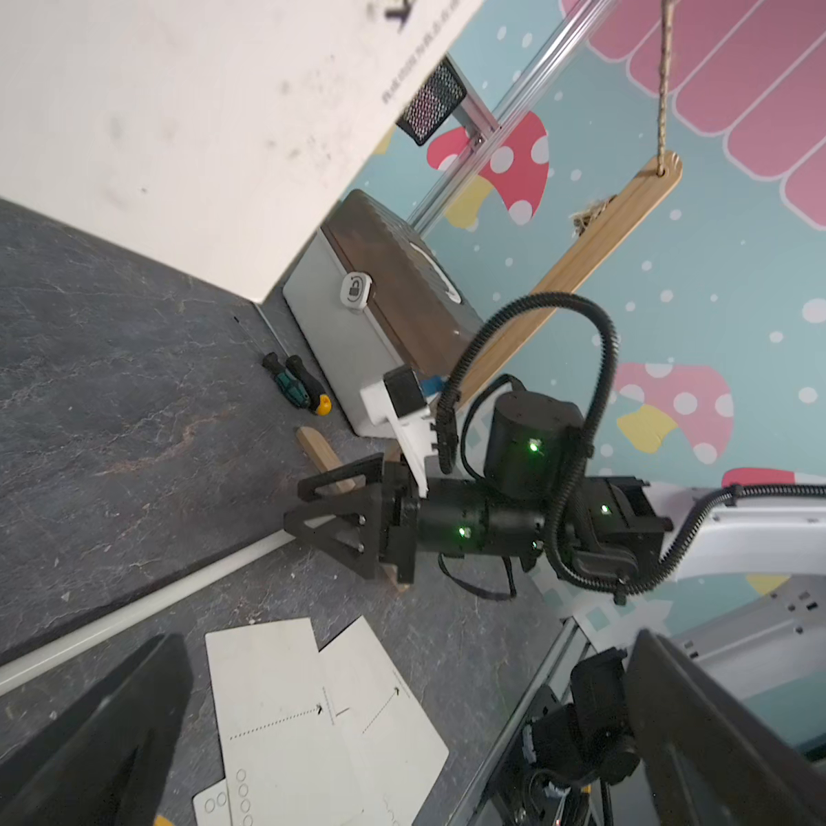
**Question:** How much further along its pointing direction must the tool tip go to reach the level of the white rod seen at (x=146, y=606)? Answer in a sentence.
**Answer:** The approach-axis offset between the TCP and the white rod seen at (x=146, y=606) is 0.172 m.

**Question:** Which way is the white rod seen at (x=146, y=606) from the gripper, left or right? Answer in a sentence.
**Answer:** Measured against the claw, the white rod seen at (x=146, y=606) lies left.

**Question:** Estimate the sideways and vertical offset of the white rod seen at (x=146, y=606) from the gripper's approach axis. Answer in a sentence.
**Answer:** Aligning the claw with the white rod seen at (x=146, y=606) in the gripper's own frame takes 0.185 m left and 0.186 m down.

